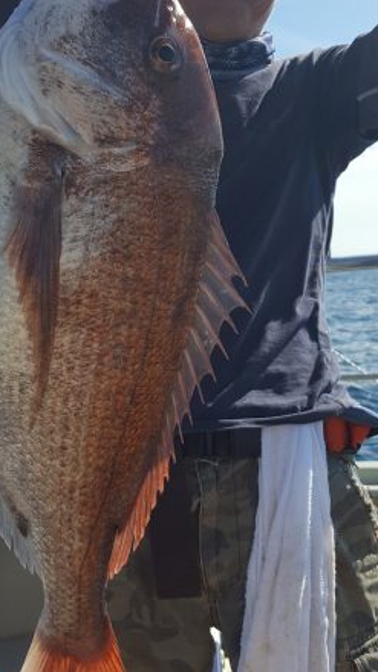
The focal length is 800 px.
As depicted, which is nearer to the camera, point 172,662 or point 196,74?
point 196,74

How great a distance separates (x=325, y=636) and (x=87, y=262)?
3.17ft

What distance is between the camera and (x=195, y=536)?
1.84 metres

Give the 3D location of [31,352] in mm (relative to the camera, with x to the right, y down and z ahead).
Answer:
(-284, 29, 1461)

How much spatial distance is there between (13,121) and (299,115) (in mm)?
816

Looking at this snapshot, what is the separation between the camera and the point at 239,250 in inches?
75.3

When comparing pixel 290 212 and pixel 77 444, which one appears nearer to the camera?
pixel 77 444

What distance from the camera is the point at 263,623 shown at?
5.86 ft

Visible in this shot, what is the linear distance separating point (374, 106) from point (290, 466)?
0.87 meters

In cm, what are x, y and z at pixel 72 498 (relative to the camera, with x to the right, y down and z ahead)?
(-22, 30, 153)

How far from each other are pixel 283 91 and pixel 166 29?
56 cm

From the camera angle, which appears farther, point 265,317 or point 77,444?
point 265,317

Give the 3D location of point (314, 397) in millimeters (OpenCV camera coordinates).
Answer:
(288, 139, 1847)

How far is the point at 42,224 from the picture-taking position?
143 centimetres

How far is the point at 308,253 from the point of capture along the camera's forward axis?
1.92m

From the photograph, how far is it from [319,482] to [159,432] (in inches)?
17.2

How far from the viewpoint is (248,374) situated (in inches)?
72.2

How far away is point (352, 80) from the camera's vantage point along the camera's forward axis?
6.40ft

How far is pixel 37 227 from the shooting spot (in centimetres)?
143

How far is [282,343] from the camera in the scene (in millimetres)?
1862

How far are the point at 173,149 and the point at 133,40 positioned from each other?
0.23m
